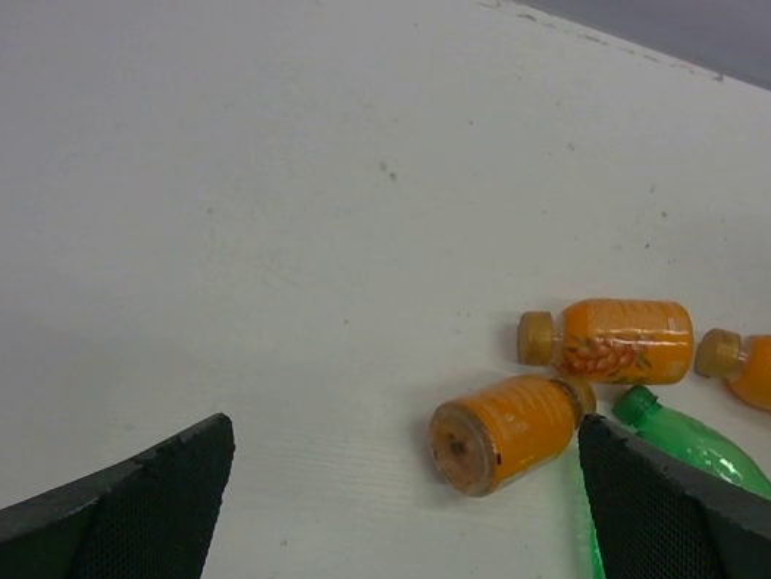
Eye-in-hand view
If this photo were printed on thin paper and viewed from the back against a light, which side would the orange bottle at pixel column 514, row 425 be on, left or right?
left

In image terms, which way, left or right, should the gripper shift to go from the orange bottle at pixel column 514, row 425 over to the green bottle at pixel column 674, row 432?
right

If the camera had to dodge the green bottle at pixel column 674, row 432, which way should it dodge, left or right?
left

